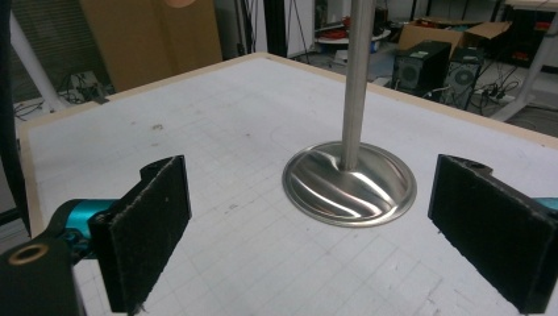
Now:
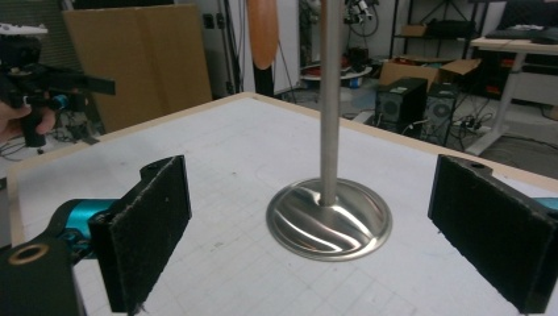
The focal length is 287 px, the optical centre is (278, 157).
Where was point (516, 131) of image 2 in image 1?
[543, 101]
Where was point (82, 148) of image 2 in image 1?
[91, 107]
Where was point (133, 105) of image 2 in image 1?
[143, 67]
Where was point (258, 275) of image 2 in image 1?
[275, 239]
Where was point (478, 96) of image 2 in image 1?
[505, 63]
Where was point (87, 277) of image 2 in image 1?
hidden
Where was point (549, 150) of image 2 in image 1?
out of view
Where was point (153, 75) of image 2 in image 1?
[162, 35]
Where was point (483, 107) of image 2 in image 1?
[509, 75]
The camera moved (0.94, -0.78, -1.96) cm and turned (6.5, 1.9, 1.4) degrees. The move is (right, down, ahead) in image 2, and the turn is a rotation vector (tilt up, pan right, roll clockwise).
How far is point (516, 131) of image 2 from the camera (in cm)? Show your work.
In image 1: (543, 101)
Lens distortion: small
With the camera's turn undone = (543, 101) rotated by (-6.5, -1.9, -1.4) degrees = (521, 129)
Shift in x = 521 - 516 = 5 px, too small to triangulate
Estimated depth: about 186.5 cm
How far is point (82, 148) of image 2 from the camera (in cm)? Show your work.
In image 1: (91, 107)
Lens distortion: small
With the camera's turn undone = (91, 107) rotated by (-6.5, -1.9, -1.4) degrees = (79, 144)
Shift in y = 144 - 148 = -4 px, too small to triangulate
Estimated depth: about 56.6 cm
